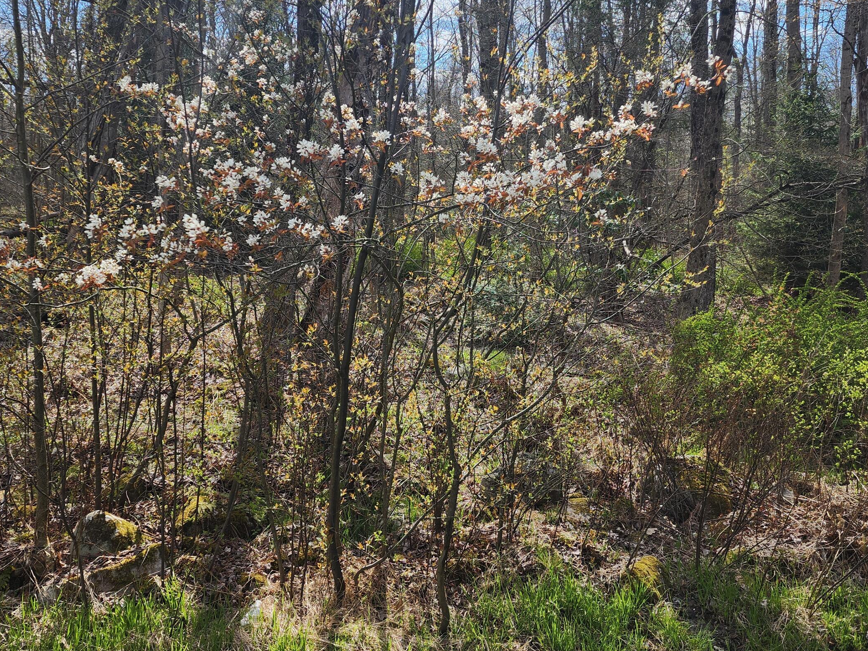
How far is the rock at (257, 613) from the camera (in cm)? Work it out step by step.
Endpoints: (240, 617), (275, 609)
True size: about 17.7 cm
Size in the image = sqrt((275 - 240)^2 + (617 - 609)^2) = 36 px
Focal length: about 600 px
Depth = focal length * true size / size in the image = 600 * 17.7 / 36 = 295.0 cm
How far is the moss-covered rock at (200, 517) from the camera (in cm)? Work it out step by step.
Endpoints: (177, 517), (220, 517)
True size: about 26.7 cm
Size in the image = 220 - 177 = 43 px
Depth = focal length * true size / size in the image = 600 * 26.7 / 43 = 372.6 cm
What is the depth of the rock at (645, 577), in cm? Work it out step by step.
Endpoints: (653, 556), (653, 598)
True size: about 24.3 cm
Size in the image = 598 - 556 = 42 px
Depth = focal length * true size / size in the image = 600 * 24.3 / 42 = 347.1 cm
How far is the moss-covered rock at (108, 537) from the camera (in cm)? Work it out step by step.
Endpoints: (76, 534), (140, 534)
True size: about 35.2 cm
Size in the image = 140 - 76 = 64 px
Depth = focal length * true size / size in the image = 600 * 35.2 / 64 = 330.0 cm
